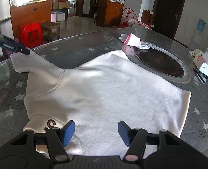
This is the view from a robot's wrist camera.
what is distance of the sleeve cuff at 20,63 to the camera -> Somewhere near 26.0cm.
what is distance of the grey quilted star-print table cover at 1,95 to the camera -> Somewhere near 19.6cm.
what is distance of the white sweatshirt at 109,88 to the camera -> Somewhere near 25.3cm.
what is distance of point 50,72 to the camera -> Somewhere near 25.2cm.
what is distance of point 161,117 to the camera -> Somewhere near 21.3cm.
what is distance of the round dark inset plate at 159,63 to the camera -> Somewhere near 42.2cm.
